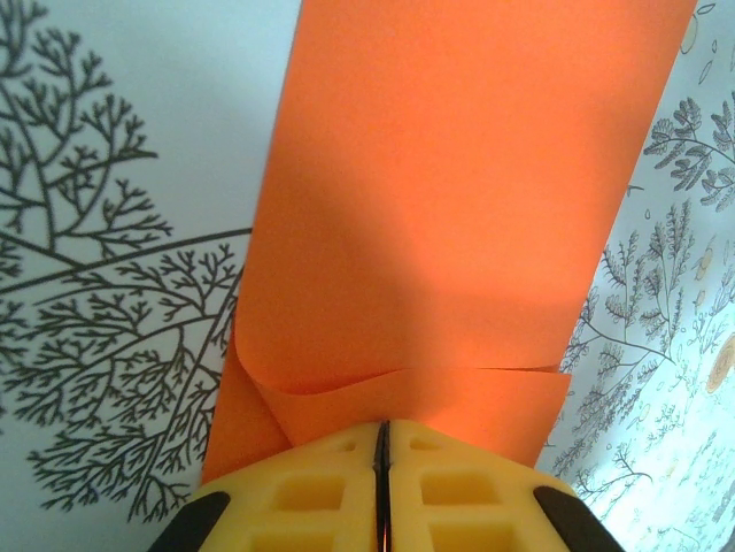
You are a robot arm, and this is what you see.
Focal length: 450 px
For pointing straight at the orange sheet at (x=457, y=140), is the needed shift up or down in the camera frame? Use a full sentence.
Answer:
To point straight at the orange sheet at (x=457, y=140), the robot's hand shifts in its camera picture up.
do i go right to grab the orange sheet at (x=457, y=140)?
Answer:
Yes
